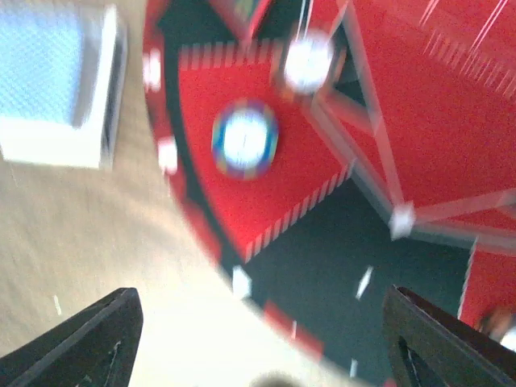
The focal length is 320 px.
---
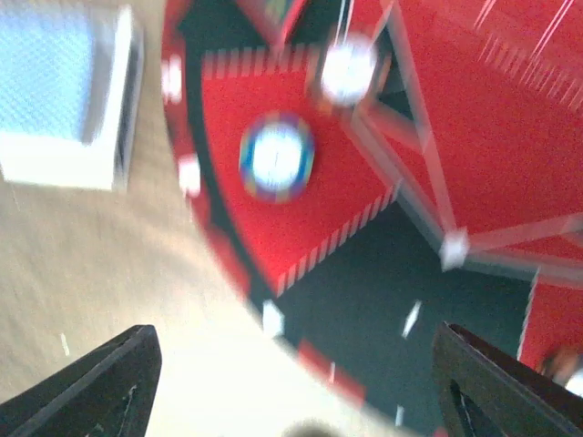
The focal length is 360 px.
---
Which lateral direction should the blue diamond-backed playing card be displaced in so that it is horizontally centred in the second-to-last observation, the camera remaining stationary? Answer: right
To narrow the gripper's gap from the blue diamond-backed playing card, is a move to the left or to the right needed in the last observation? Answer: left
